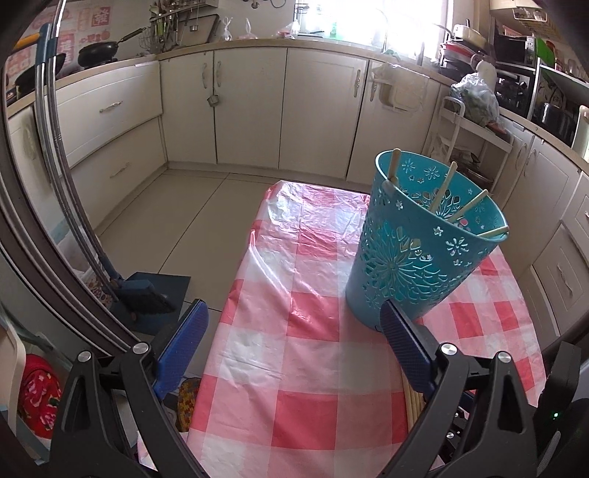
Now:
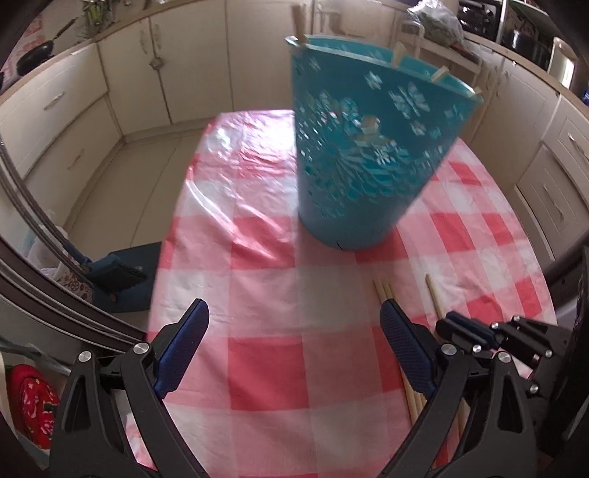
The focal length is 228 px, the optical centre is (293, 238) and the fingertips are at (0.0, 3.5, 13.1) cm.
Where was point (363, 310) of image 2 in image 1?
[387, 380]
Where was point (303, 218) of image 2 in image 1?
[350, 301]
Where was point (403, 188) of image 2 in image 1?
[436, 296]
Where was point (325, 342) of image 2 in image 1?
[355, 402]
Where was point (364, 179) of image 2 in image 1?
[411, 289]
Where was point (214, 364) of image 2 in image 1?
[264, 410]
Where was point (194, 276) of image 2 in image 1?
[254, 336]
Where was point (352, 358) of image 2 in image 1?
[373, 416]
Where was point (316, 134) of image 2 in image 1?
[385, 253]
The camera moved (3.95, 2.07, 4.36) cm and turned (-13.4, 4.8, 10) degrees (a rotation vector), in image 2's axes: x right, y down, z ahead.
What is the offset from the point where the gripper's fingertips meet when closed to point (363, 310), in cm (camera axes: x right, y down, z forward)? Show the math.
In image 1: (387, 380)
Lens distortion: too large to triangulate
Depth ≈ 17.0 cm
Right of the camera ≈ 5.7 cm
Down from the camera ≈ 5.8 cm
From the fingertips = (right, down, depth) − fingertips = (5.7, 5.8, 17.0) − (0.0, 3.5, 13.1) = (5.7, 2.3, 3.9) cm
Between the fingers? no
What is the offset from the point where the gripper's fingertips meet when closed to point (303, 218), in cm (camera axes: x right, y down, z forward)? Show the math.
In image 1: (350, 301)
Lens distortion: too large to triangulate
Depth ≈ 20.8 cm
Right of the camera = (x − centre x) × depth ÷ focal length = (303 − 293) × 20.8 ÷ 228 = 0.9 cm
Down from the camera = (y − centre y) × depth ÷ focal length = (218 − 238) × 20.8 ÷ 228 = -1.8 cm
From the fingertips = (right, down, depth) − fingertips = (0.9, -1.8, 20.8) − (0.0, 3.5, 13.1) = (0.9, -5.3, 7.7) cm
Between the fingers? no
